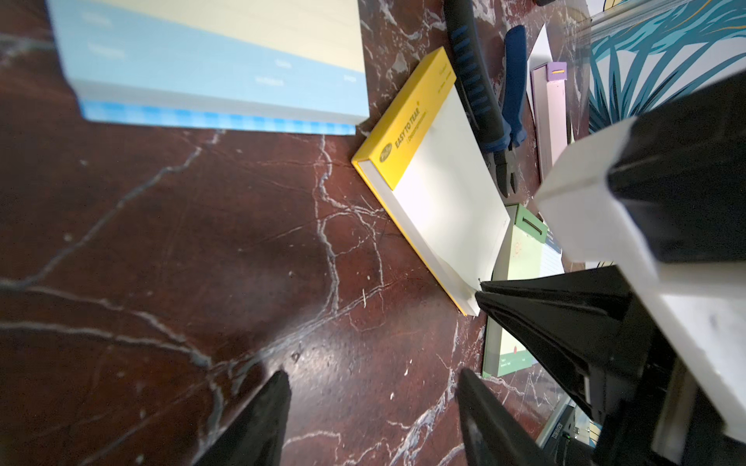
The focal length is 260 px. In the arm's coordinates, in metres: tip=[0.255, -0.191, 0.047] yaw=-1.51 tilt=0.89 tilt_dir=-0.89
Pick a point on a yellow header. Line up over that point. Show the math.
Yellow header: at (392, 143)
Where the gripper would land: (320, 351)
Offset right in the image: about 0.032 m
Offset up in the image: about 0.092 m
Image right, in the arm's axes = (cos(yaw), sin(yaw)) = (cos(-1.51), sin(-1.51)) = (0.061, -0.998)
Image up, in the arm's axes = (-sin(yaw), cos(yaw)) = (0.998, 0.061)
Move = offset right * image right + offset up * image up = 0.032 * (0.061, -0.998) + 0.092 * (0.998, 0.061) = (0.094, -0.026) m
Target = tip + move = (0.255, -0.191) + (0.094, -0.026) = (0.349, -0.217) m
Distance to move = sqrt(0.094^2 + (-0.026)^2) = 0.098 m
Lined up to begin with (within 0.02 m)? 0.098 >= 0.02, so no
